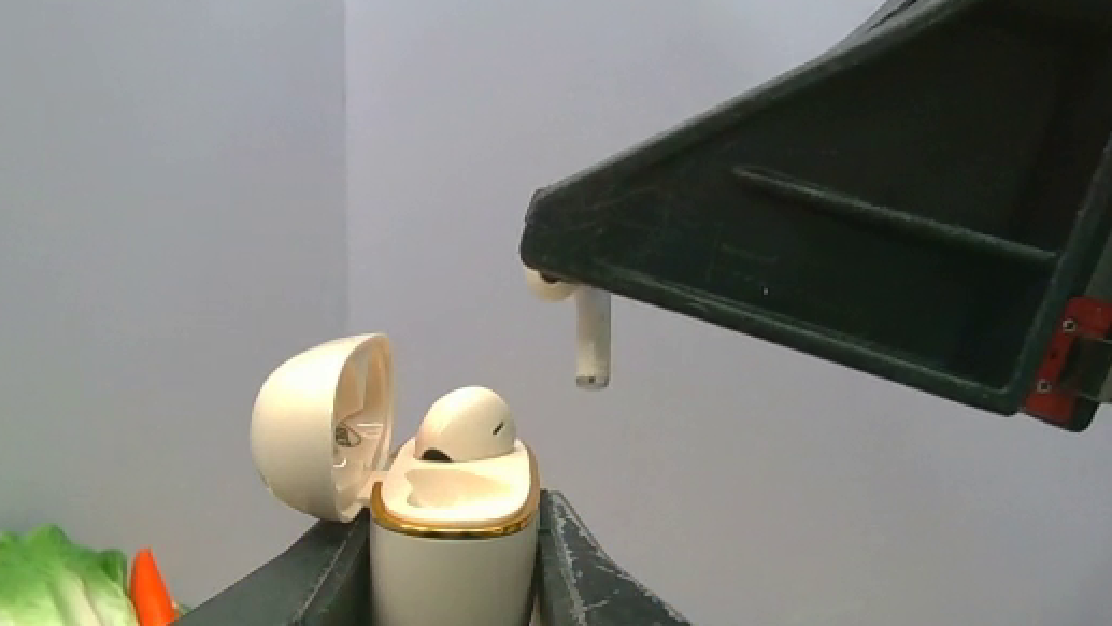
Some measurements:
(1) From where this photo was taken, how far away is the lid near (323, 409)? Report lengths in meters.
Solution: That's 0.105 meters.
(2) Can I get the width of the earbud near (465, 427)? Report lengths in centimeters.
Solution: I'd say 1.5 centimeters.
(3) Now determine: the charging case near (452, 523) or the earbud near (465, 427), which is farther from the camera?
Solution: The earbud is the farther one.
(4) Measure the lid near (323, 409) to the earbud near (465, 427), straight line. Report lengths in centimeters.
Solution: Just about 3.1 centimeters.
